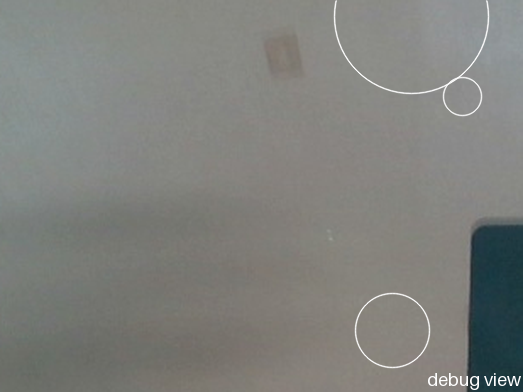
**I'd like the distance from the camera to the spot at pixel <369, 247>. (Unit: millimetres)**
498

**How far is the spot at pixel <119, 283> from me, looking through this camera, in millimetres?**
525

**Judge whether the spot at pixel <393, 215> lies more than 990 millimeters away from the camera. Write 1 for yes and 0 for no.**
0

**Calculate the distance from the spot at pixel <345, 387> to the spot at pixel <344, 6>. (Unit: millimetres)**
291

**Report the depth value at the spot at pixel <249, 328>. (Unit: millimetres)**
517

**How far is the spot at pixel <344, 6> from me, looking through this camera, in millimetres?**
477

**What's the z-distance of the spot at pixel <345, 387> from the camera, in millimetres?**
514

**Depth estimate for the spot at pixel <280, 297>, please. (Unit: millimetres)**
511

